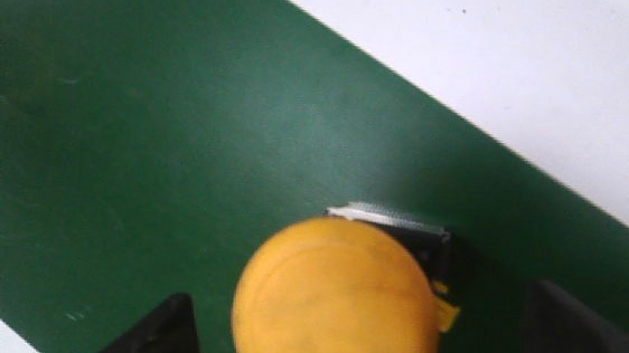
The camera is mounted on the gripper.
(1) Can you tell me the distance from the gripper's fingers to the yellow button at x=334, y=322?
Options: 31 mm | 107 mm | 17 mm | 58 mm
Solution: 17 mm
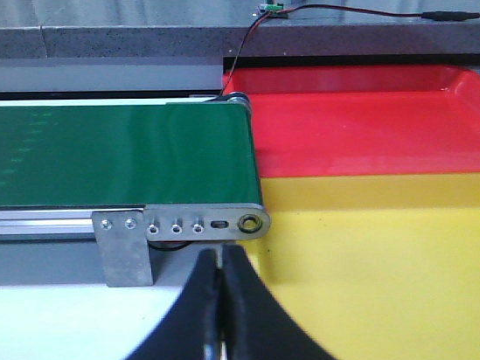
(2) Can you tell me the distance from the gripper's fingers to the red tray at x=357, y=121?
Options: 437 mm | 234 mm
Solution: 437 mm
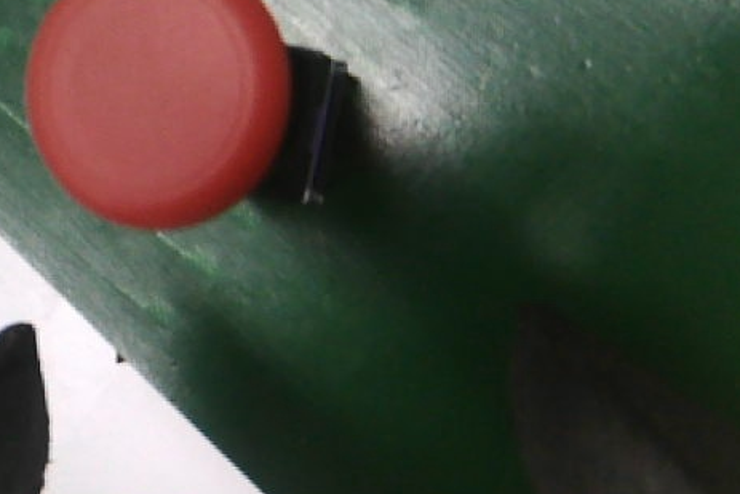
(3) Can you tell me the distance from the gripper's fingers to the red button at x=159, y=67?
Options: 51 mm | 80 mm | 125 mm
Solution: 51 mm
